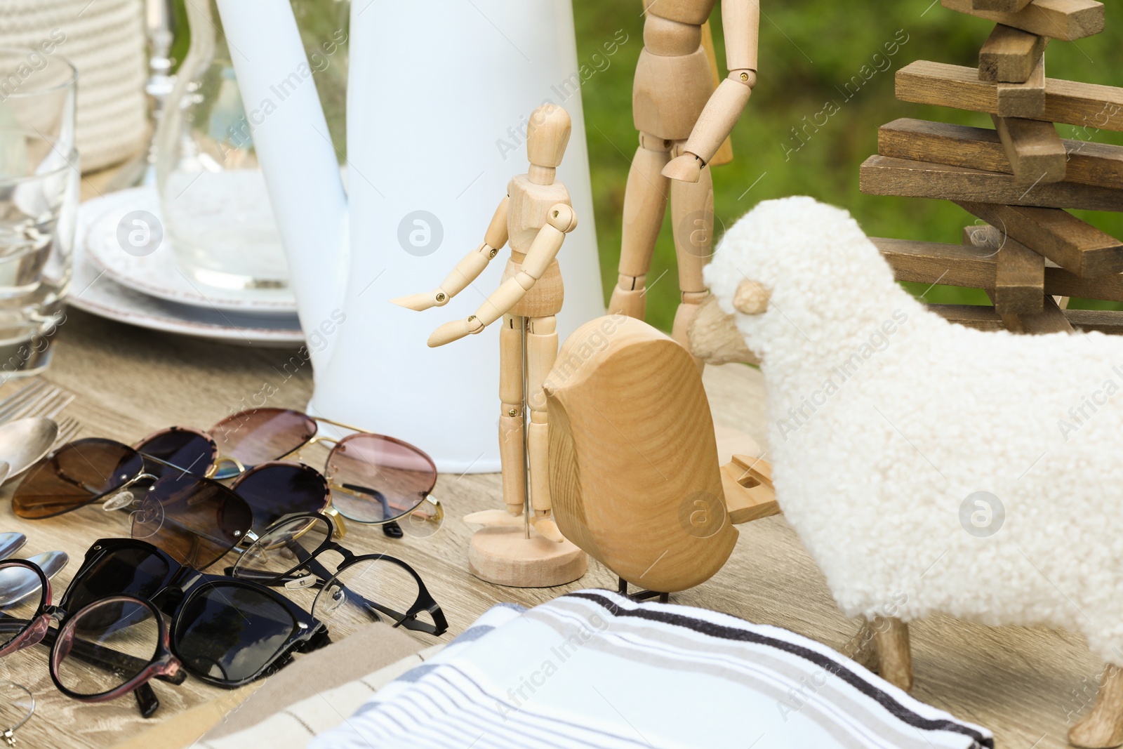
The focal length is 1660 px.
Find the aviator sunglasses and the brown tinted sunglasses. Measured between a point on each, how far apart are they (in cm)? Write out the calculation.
Aviator sunglasses: at (168, 495), depth ≈ 71.6 cm
Brown tinted sunglasses: at (284, 434), depth ≈ 78.5 cm
Gap in the image plane ≈ 4.6 cm
Depth gap = 78.5 - 71.6 = 6.9 cm
Total distance = √(gap in the image plane² + depth gap²) = √(4.6² + 6.9²) = 8.3 cm
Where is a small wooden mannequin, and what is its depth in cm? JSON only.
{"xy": [533, 323], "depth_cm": 67.7}
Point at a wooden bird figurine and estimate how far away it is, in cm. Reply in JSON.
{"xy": [643, 458], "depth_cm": 62.6}
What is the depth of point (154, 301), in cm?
90.7
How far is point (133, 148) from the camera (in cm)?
118.1
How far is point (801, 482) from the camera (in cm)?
61.4
